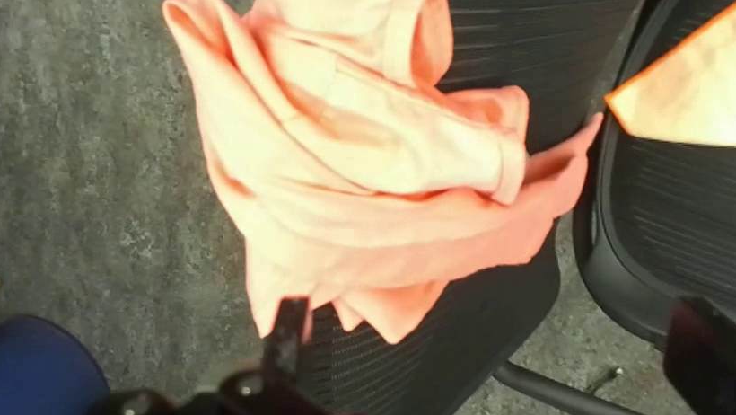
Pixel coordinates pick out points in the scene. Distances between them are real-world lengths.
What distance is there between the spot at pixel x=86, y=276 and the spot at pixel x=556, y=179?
Somewhere around 1672 mm.
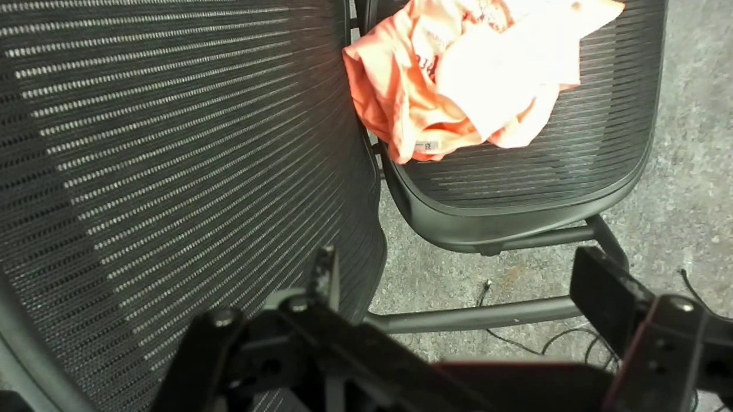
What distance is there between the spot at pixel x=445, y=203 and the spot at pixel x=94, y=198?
Somewhere around 568 mm.
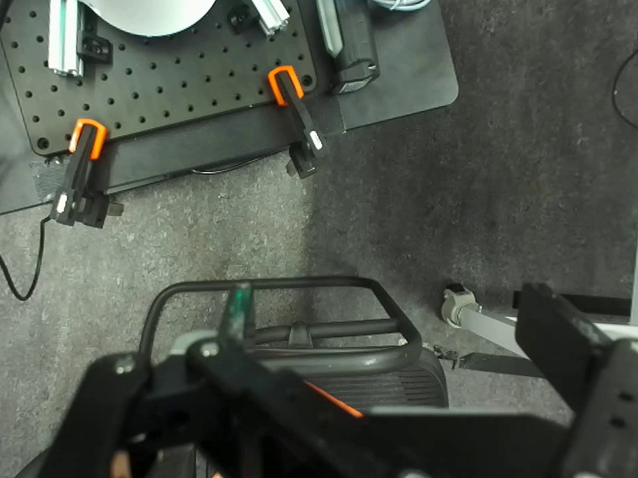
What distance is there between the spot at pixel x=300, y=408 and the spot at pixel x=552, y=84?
Somewhere around 1536 mm.
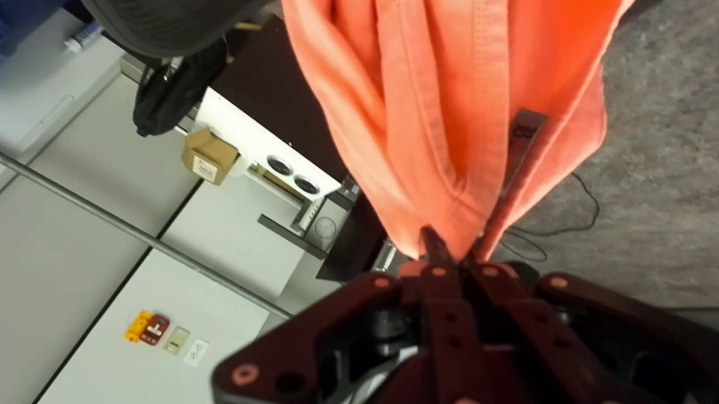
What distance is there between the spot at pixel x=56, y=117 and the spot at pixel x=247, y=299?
Somewhere around 1385 mm.
